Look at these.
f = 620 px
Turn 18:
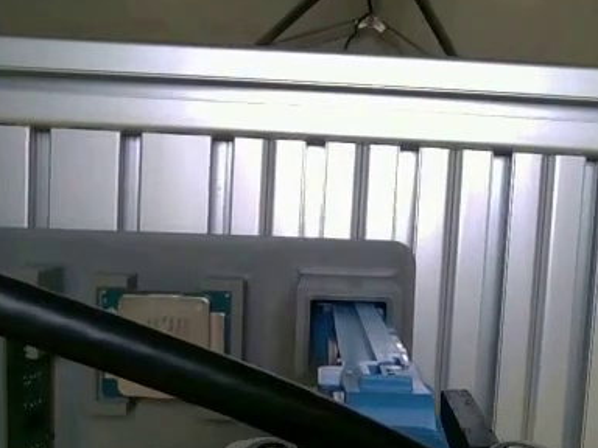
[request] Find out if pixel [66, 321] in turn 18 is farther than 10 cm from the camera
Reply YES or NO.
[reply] NO
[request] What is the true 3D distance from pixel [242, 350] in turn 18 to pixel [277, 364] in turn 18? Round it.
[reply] roughly 2 cm
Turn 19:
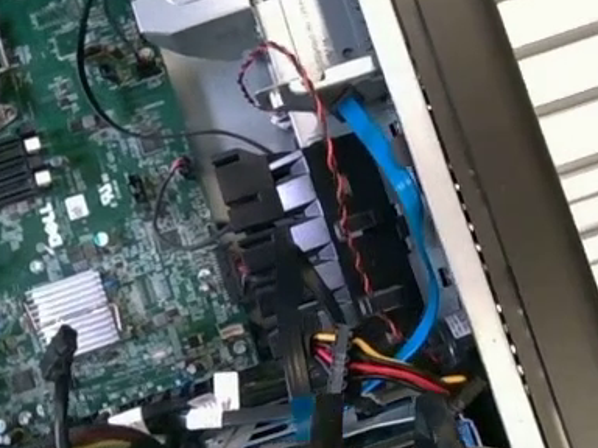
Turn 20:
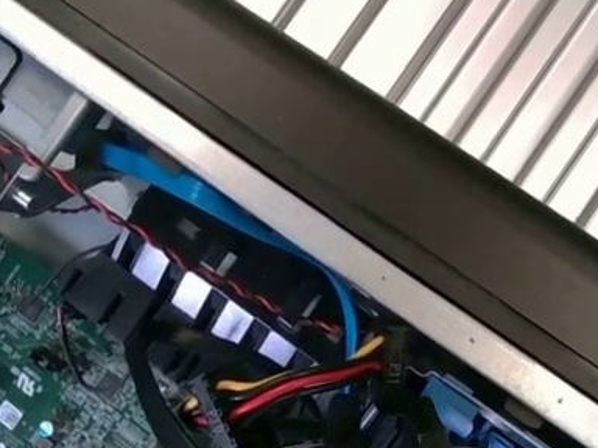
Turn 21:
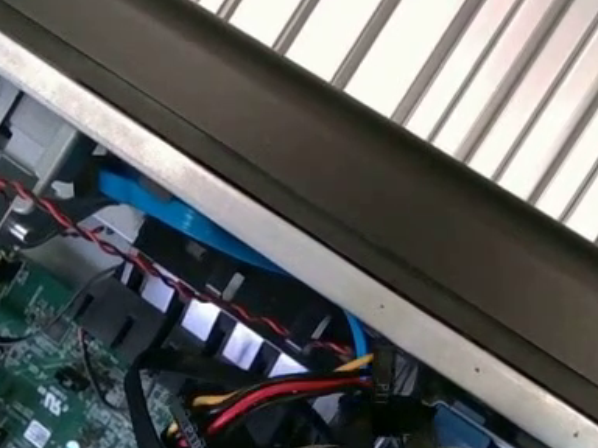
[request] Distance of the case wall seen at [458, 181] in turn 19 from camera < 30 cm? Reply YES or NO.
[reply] YES
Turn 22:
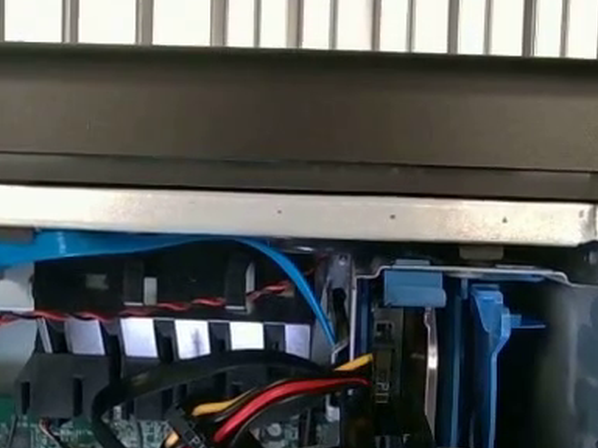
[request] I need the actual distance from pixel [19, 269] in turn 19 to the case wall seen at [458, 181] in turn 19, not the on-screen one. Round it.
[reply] roughly 28 cm
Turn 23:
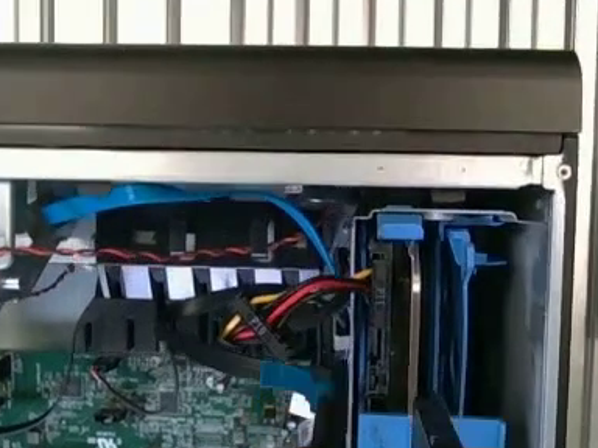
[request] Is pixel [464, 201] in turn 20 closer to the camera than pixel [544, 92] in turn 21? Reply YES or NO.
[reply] YES
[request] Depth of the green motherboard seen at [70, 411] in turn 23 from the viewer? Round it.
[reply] roughly 38 cm
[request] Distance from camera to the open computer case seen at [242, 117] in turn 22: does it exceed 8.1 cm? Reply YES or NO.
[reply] YES
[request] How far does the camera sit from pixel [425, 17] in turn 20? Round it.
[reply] roughly 35 cm
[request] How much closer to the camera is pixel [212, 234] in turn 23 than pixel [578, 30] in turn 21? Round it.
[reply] 5 cm
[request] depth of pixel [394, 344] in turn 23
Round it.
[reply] roughly 23 cm
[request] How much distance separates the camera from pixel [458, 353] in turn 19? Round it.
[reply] roughly 23 cm
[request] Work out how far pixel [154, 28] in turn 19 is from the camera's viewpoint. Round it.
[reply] roughly 29 cm
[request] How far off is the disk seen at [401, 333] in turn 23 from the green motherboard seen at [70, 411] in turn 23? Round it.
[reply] roughly 24 cm
